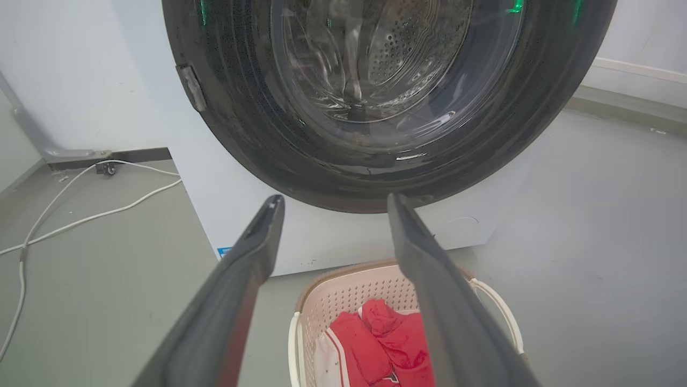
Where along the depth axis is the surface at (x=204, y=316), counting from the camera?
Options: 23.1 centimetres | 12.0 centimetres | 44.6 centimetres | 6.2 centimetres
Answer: 6.2 centimetres
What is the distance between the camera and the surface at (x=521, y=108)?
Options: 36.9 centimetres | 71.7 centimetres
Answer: 36.9 centimetres
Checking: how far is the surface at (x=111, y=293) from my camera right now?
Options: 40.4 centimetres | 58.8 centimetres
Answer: 58.8 centimetres
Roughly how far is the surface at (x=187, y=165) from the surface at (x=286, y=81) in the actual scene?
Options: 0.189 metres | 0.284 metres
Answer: 0.189 metres
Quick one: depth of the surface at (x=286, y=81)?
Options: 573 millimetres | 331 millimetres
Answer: 331 millimetres
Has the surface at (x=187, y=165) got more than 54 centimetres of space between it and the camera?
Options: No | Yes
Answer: No
